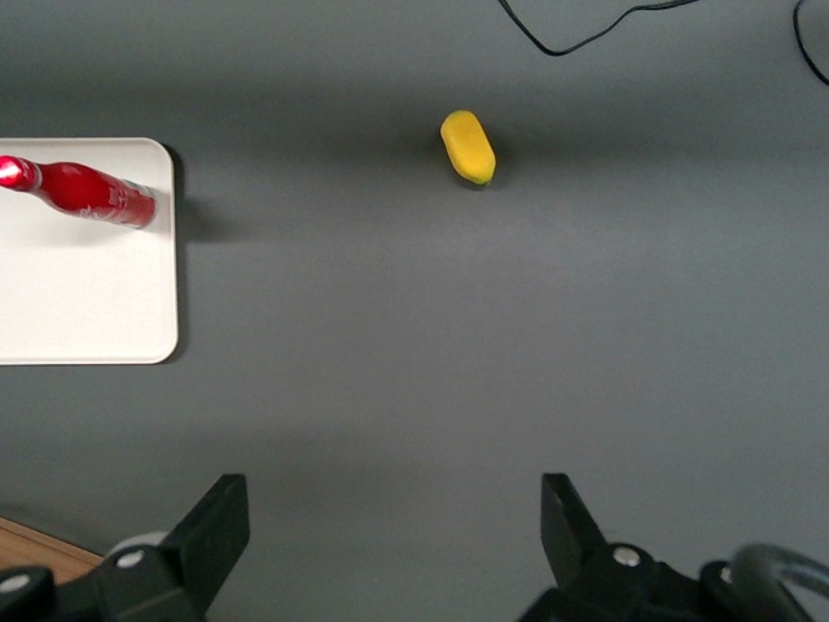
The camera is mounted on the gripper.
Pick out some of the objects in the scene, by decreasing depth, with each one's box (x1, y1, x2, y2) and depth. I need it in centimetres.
1. white tray: [0, 139, 177, 364], 59.5 cm
2. yellow mango: [440, 110, 496, 185], 54.8 cm
3. red bottle: [0, 156, 157, 228], 46.0 cm

